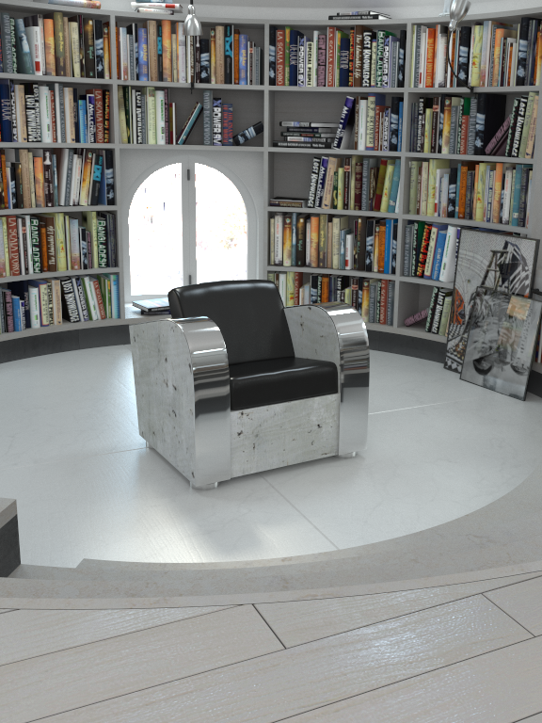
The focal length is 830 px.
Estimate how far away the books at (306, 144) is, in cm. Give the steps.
Edges: (273, 144), (331, 144)
Real size ≈ 38.4 cm
Apparent size = 331 - 273 = 58 px
Distance = focal length · real size / apparent size = 830 · 38.4 / 58 = 549.5 cm
